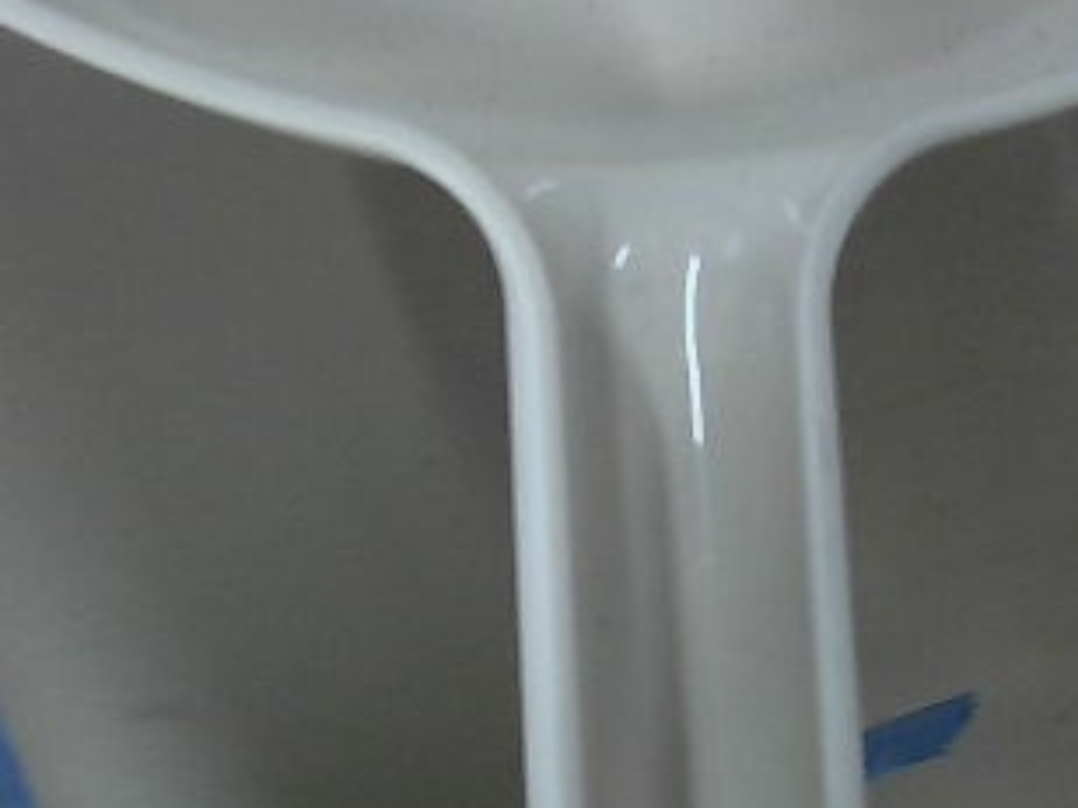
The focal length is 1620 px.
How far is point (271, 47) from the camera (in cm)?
20.2
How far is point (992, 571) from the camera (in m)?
0.311
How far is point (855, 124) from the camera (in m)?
0.160
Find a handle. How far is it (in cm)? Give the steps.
Pixel: (687, 652)
Opposite edges: (531, 756), (857, 745)
Span in the image = √((857 − 531)² + (756 − 745)²) = 326 px
Physical span ≈ 2.8 cm
Depth = focal length × physical span / span in the image = 1620 × 2.8 / 326 = 13.9 cm
